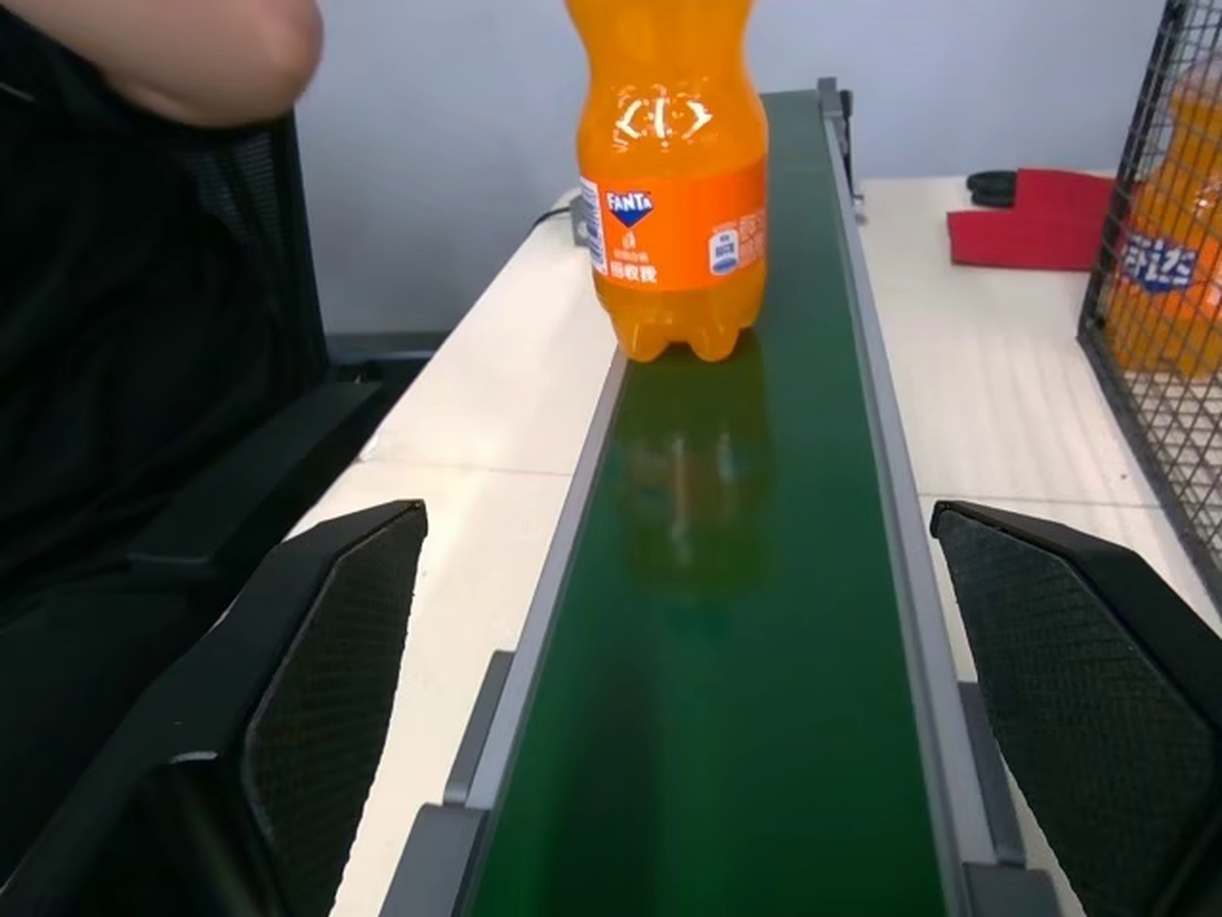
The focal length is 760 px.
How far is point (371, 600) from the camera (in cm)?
8.1
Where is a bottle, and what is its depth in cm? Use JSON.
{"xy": [673, 138], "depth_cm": 20.5}
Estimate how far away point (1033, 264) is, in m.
0.440
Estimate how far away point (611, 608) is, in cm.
15.4
